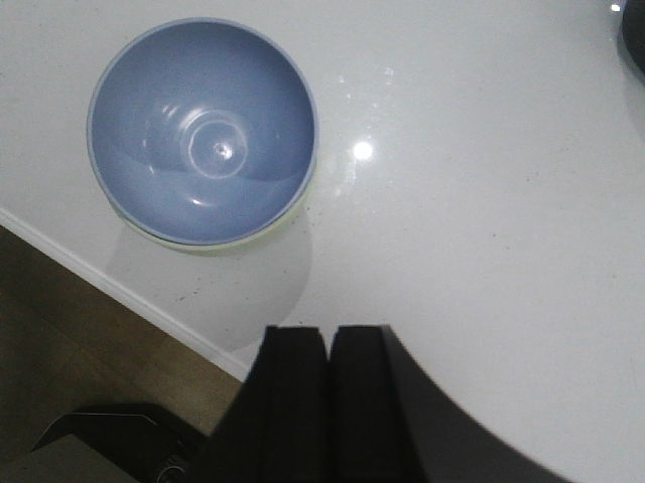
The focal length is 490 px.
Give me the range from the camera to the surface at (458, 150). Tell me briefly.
Estimated at 37.5 cm.
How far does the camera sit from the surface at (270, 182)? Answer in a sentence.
The depth is 33.9 cm.
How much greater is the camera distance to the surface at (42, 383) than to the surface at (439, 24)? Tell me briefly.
About 62.6 cm further away.
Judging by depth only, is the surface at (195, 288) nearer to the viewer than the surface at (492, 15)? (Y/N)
Y.
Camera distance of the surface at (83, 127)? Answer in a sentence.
That's 38.4 cm.
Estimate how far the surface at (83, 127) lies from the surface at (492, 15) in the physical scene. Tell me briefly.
~34.8 cm
